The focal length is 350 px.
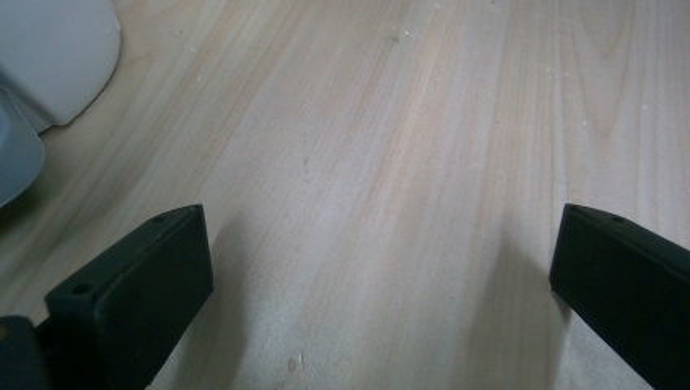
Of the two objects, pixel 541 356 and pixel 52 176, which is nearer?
pixel 541 356

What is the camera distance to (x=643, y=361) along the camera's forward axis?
0.062 m

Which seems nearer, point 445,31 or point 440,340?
point 440,340

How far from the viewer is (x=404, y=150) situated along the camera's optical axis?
0.379ft

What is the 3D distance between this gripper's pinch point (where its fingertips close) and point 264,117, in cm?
5.1

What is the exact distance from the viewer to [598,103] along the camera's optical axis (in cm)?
12.5

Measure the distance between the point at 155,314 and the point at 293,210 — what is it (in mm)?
48

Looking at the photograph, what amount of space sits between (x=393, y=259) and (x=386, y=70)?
0.072 metres

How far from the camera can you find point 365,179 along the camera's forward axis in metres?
0.111

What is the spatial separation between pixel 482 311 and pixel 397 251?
2.7cm

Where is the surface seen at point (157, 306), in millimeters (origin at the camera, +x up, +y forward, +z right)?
(-21, 67, -36)

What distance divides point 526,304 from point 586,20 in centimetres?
12.5

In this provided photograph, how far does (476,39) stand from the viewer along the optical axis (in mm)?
139

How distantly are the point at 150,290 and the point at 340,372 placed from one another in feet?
0.160

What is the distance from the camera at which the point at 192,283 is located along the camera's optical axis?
0.078 m

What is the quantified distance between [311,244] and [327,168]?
26 mm

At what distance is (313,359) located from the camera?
0.288 feet

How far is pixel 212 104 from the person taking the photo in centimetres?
12.4

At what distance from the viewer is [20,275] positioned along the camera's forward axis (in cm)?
9.7

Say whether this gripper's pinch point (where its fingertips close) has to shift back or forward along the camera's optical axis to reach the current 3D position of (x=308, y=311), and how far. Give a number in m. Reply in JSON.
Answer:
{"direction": "back", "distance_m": 0.021}

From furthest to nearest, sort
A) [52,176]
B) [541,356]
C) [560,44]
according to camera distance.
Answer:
[560,44]
[52,176]
[541,356]

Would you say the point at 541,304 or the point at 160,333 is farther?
the point at 541,304

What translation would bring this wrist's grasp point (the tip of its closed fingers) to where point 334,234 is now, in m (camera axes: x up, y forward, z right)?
(-0.004, -0.011, -0.013)

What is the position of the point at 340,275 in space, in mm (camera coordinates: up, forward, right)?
(-22, 97, -1)

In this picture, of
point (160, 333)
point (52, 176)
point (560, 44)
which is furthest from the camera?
point (560, 44)

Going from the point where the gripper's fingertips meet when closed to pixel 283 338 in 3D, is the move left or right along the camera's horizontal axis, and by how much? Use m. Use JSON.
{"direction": "left", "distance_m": 0.025}

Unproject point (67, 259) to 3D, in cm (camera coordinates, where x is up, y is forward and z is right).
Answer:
(-1.8, 9.9, -7.8)
